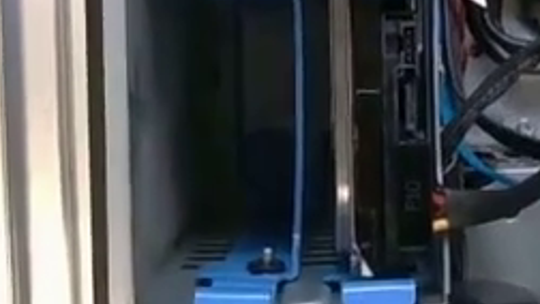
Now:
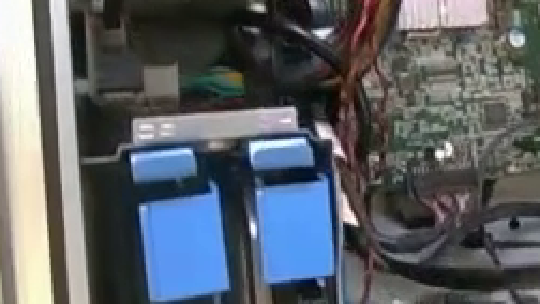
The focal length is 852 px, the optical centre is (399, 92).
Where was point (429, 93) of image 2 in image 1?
out of view
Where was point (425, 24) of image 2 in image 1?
out of view
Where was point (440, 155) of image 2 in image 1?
out of view
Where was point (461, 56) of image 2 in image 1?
out of view
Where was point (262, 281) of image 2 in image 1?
out of view
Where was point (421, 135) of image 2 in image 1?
out of view
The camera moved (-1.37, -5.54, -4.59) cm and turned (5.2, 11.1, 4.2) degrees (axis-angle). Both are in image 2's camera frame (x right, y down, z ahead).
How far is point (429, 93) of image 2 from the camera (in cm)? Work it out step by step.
Match in image 1: out of view, so can't triangulate
Depth ≈ 39.1 cm
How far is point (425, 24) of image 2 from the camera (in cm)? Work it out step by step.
Match in image 1: out of view, so can't triangulate
Depth ≈ 38.7 cm
